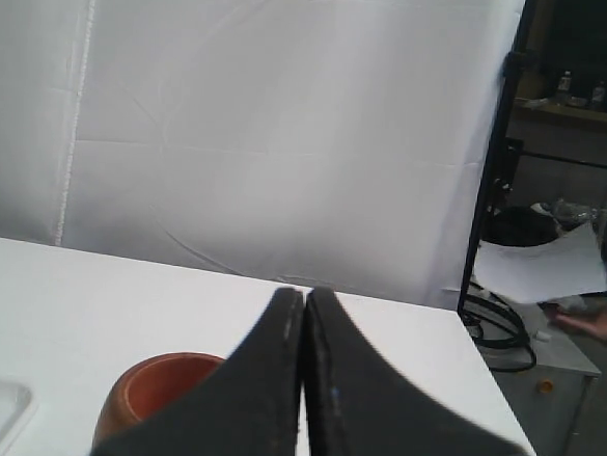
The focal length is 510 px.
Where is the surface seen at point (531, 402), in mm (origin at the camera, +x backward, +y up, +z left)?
(-1058, -349, -458)

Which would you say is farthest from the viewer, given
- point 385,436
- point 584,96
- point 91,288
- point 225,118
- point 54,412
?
point 584,96

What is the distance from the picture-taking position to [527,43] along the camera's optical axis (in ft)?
2.344

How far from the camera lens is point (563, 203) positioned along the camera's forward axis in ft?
11.250

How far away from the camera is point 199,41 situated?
0.732 meters

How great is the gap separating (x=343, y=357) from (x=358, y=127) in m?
0.698

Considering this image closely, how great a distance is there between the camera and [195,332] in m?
0.602

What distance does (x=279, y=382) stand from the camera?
76 millimetres

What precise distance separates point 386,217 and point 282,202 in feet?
0.536

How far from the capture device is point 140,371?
1.069ft

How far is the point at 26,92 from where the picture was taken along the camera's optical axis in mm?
745

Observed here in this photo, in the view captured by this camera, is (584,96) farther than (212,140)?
Yes

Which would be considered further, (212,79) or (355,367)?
(212,79)

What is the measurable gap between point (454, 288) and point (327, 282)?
20.7 centimetres

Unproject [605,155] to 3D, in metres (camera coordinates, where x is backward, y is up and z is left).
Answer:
(-3.383, 0.477, -1.972)

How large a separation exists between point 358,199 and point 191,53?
330mm

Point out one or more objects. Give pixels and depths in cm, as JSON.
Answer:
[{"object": "mortar", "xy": [158, 390], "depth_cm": 34.3}]

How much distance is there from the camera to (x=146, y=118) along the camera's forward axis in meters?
0.770
